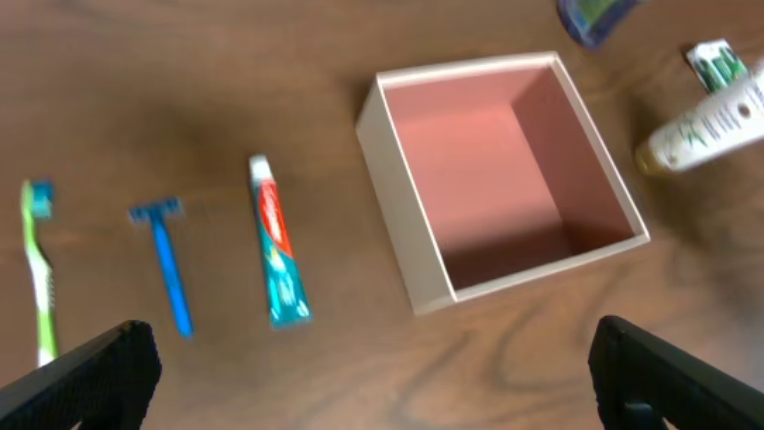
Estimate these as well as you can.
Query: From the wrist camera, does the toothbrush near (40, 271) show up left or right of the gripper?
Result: Left.
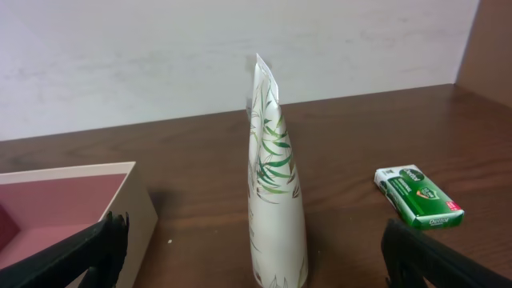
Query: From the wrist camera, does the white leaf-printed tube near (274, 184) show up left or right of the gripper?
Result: Right.
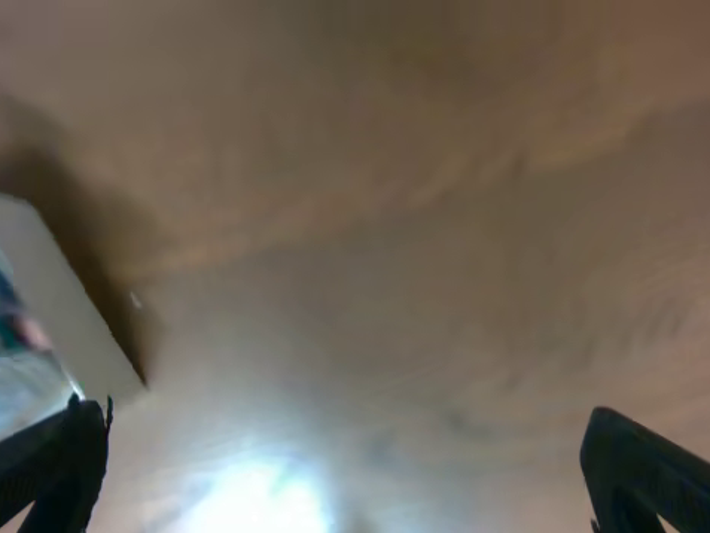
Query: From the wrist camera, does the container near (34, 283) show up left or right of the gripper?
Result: Left.
